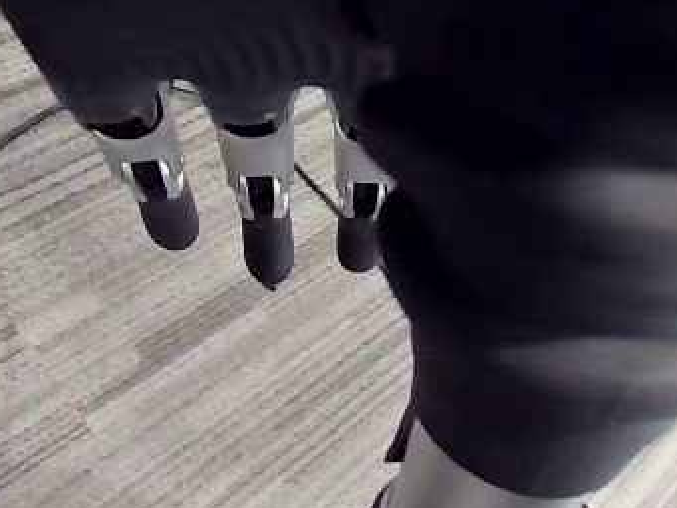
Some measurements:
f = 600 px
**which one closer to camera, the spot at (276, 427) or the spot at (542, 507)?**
The spot at (542, 507)

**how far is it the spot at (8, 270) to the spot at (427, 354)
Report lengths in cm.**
Approx. 58.4 centimetres

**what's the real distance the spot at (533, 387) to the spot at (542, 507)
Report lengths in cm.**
Approx. 5.0 centimetres

